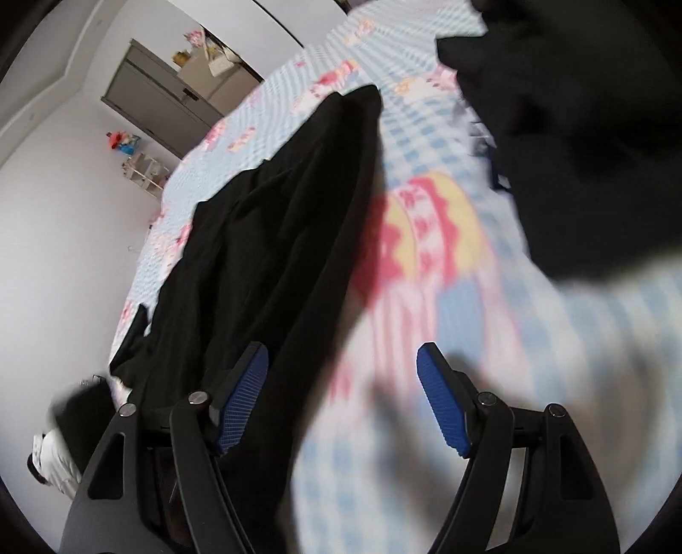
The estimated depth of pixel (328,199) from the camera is 25.7 cm.
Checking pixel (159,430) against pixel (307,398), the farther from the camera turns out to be pixel (307,398).
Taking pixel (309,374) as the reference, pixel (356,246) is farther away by 3.1 cm.
